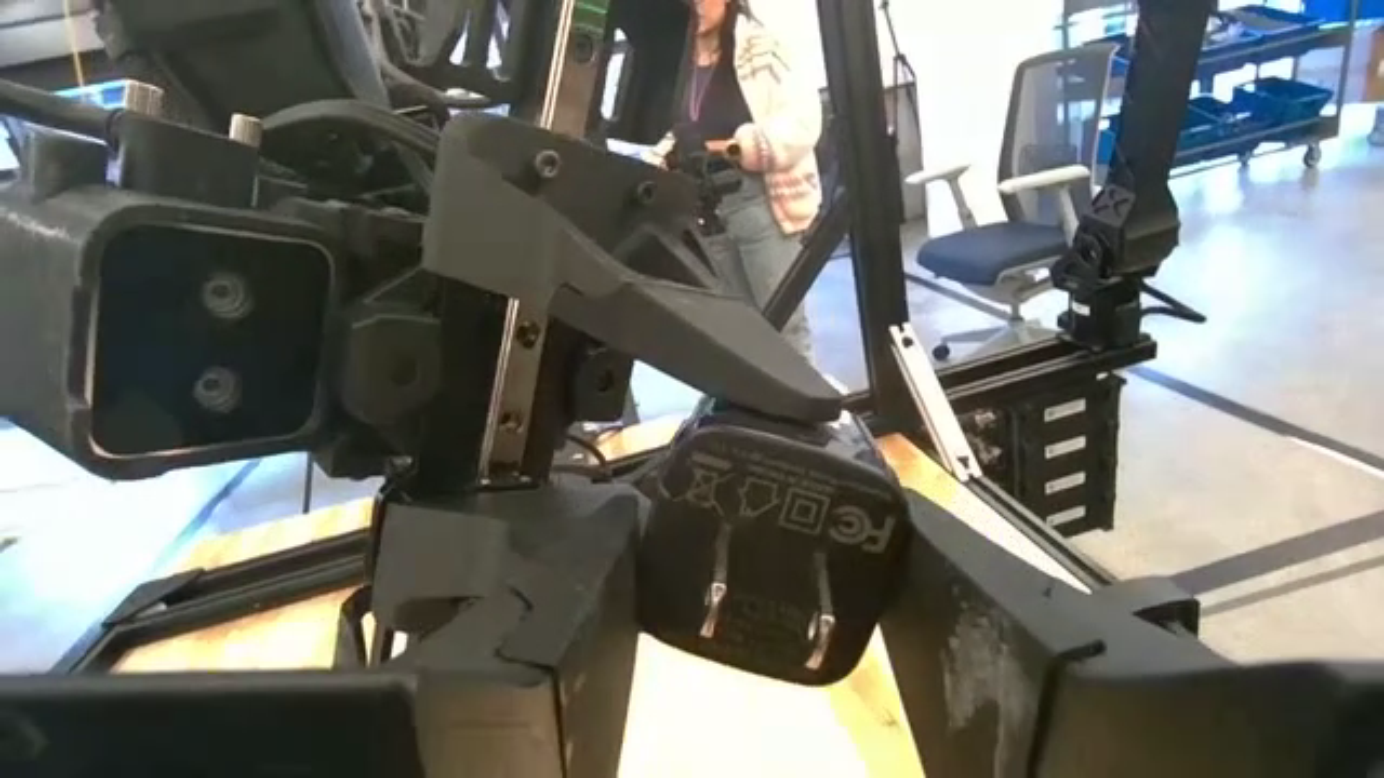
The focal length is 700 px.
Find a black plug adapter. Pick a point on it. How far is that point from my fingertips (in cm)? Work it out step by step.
Where the fingertips would meet: pixel (761, 518), depth ≈ 11.0 cm
Black plug adapter: pixel (770, 539), depth ≈ 9.0 cm
Ahead = object depth − fingertip depth = 9.0 − 11.0 = -2.0 cm
Right of the fingertips ≈ -0.1 cm
Down from the fingertips ≈ -0.1 cm
Distance = √(ahead² + right² + down²) = √((-2.0)² + (-0.1)² + (-0.1)²) = 2.0 cm
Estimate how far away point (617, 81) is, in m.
0.165
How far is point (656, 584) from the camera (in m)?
0.094
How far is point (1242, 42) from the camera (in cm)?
419.0
